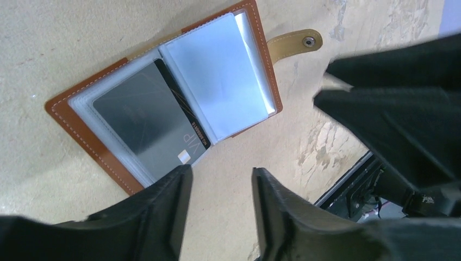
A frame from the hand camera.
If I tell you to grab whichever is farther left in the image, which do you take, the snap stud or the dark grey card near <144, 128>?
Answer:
the dark grey card
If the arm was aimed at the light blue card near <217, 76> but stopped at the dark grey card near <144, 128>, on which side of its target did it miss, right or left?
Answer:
left
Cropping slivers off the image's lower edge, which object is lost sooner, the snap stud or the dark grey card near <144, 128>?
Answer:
the dark grey card
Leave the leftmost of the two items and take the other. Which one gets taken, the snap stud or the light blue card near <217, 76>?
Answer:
the snap stud
